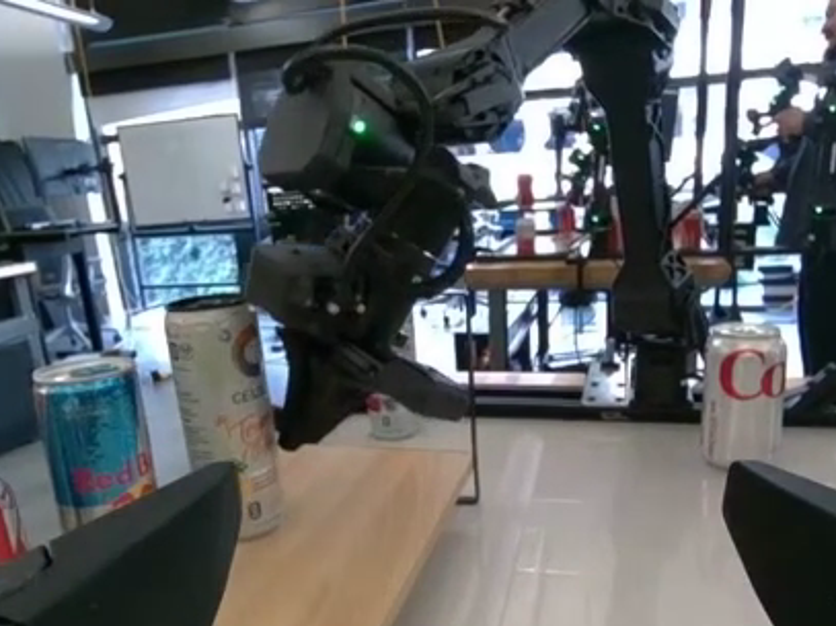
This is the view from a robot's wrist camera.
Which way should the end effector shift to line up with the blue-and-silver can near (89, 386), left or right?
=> left
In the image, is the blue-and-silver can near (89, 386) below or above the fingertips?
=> above
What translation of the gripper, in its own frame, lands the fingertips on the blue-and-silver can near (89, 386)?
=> 0.188 m left, then 0.071 m down, then 0.232 m forward
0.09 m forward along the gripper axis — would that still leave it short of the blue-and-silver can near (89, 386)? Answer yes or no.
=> yes
